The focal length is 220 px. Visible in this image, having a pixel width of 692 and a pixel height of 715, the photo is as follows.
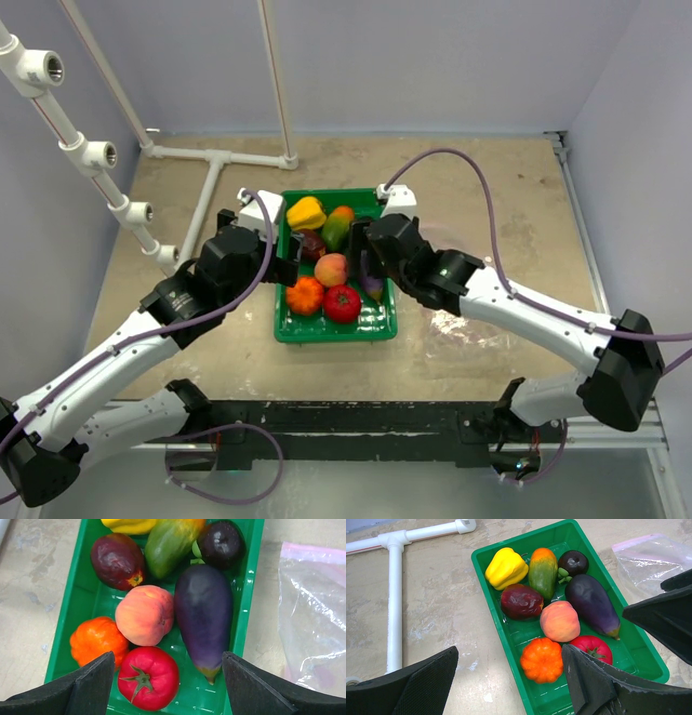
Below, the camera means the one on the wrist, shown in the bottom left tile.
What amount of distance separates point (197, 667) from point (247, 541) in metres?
0.178

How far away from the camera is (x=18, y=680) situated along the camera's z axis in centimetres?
37.5

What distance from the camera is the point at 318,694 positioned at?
0.078m

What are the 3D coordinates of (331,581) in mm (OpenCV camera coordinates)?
(211, -47, 293)

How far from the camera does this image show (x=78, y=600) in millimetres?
318

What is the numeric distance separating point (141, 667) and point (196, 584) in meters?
0.118

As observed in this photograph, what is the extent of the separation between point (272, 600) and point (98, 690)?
0.881 feet

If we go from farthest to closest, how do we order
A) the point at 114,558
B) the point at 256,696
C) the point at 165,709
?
the point at 165,709 > the point at 114,558 > the point at 256,696

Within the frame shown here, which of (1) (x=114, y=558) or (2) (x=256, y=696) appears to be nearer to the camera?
(2) (x=256, y=696)

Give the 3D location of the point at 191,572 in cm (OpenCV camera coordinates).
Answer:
(2.2, -5.3, 26.5)

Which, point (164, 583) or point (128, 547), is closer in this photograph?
point (128, 547)

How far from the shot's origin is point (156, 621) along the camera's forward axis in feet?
0.866

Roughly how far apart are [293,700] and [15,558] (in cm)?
49.6

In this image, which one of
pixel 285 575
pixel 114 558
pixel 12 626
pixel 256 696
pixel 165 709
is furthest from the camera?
pixel 12 626

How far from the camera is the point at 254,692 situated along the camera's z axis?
0.310 ft

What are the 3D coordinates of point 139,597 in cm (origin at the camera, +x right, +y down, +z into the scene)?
(-4.0, -2.3, 27.1)

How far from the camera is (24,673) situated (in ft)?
1.229

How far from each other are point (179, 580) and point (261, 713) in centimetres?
20.4

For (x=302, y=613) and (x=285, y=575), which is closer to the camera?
(x=285, y=575)

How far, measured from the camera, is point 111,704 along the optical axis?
335 mm

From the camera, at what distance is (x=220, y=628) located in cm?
26.1

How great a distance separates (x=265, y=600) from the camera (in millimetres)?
309

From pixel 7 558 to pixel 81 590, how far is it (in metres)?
0.215
